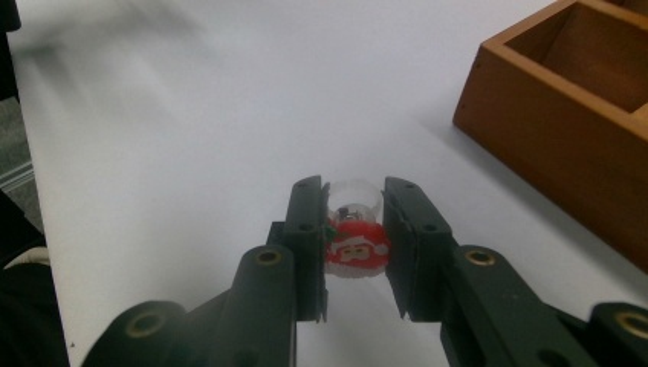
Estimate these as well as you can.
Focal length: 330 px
Am I right that point (390, 210) is closer to the camera than point (369, 300), or not? Answer yes or no. -> yes
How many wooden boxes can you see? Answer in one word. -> One
Given 40cm, is point (66, 107) nearer the camera than that? Answer yes or no. -> yes
Farther one, the brown wooden box at pixel (564, 121) or point (359, 230)? -> the brown wooden box at pixel (564, 121)
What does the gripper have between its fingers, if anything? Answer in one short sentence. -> It is holding a small, shiny red and clear object with a Santa face on it.
Can you tell if point (506, 188) is more than 34cm away from the camera? Answer yes or no. -> no
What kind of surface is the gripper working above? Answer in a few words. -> A plain white tabletop
